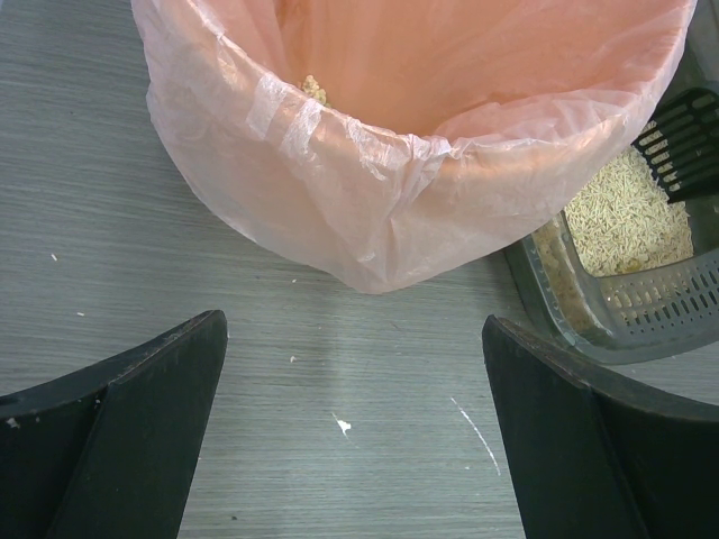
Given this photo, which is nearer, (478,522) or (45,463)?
(45,463)

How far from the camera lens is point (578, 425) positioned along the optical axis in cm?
8.5

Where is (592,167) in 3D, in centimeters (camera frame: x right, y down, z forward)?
(8.9, -3.9, 16.6)

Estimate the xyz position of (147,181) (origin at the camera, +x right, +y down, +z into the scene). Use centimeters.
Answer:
(-17.6, -7.5, 36.4)

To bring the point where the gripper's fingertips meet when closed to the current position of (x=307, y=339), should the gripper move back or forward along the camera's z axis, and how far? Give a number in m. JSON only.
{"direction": "forward", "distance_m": 0.215}

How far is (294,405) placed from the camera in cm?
35.3

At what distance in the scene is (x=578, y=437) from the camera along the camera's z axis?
0.280 ft

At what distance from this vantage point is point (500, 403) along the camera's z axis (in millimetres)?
132

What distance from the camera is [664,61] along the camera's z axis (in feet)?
0.568

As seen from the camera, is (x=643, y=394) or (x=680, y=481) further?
(x=643, y=394)

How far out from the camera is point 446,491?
1.194 ft

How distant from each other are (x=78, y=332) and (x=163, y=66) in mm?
253

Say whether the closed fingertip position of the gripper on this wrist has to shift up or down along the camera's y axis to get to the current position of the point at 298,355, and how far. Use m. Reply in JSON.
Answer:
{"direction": "down", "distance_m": 0.052}

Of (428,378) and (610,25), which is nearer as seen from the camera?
(610,25)

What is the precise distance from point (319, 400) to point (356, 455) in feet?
0.175

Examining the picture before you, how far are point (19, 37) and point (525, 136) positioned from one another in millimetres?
430

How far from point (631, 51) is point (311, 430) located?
32.0 centimetres

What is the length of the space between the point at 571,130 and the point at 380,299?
0.247 metres

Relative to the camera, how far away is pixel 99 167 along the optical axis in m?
0.358

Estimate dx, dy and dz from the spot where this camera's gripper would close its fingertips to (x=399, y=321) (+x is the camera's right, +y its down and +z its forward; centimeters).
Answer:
(3.7, 2.7, 23.4)

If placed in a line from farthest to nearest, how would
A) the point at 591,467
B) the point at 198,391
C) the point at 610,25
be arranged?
1. the point at 610,25
2. the point at 198,391
3. the point at 591,467

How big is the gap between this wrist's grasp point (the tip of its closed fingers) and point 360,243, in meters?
0.043

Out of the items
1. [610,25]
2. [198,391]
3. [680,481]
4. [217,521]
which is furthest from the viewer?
[217,521]

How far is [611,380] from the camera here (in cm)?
9.1

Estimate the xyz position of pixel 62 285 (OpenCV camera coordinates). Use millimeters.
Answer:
(-229, 11, 335)

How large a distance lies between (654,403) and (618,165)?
1.450ft

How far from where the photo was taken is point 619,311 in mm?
344
